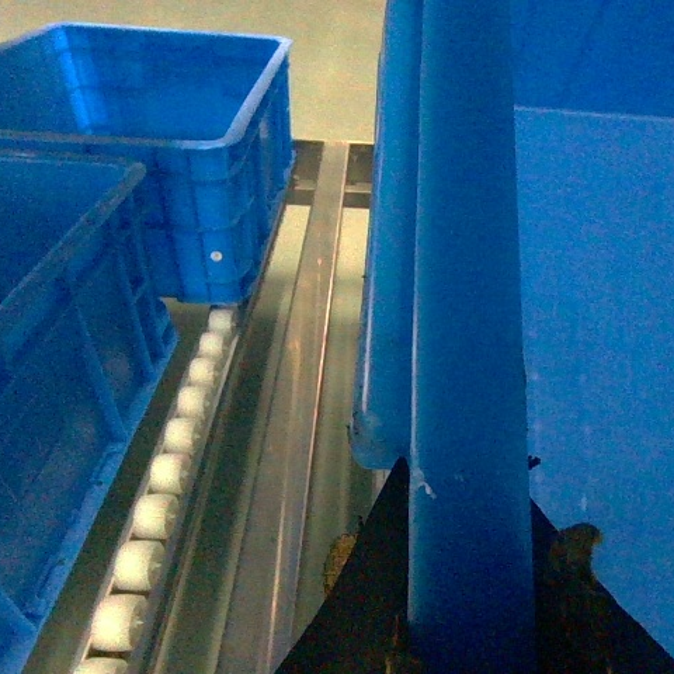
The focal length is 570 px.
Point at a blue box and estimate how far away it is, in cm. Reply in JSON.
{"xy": [44, 393], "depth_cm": 32.2}
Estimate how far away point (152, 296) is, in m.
0.482
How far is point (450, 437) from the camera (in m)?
0.074
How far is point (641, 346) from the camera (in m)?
0.254
